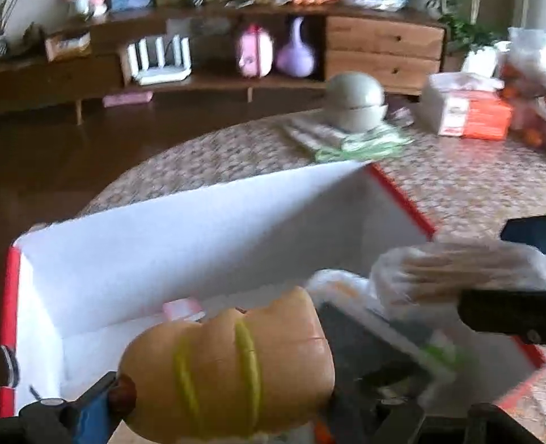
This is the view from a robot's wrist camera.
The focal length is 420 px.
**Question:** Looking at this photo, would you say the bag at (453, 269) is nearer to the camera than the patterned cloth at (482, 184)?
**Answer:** yes

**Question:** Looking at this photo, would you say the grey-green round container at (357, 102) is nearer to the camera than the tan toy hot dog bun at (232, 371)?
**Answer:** no

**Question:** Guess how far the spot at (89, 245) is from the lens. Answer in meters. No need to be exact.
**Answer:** 0.28m

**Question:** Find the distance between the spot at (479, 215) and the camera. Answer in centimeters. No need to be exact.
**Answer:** 47cm

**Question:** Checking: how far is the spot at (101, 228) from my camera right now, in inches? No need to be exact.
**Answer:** 11in

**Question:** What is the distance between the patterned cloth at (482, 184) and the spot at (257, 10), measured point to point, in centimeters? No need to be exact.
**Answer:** 133cm

